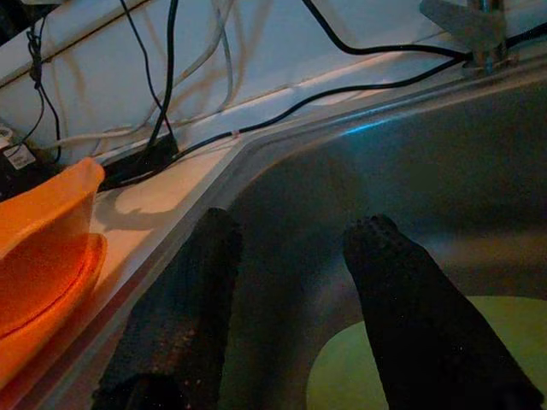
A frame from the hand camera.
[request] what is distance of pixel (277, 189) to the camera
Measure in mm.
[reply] about 324 mm
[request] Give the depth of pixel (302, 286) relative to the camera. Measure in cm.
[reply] about 33.0 cm
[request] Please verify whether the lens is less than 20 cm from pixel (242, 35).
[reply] no
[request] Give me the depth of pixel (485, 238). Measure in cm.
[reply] about 33.6 cm
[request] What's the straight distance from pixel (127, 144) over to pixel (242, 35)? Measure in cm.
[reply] about 25.2 cm
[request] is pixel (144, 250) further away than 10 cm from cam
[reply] yes
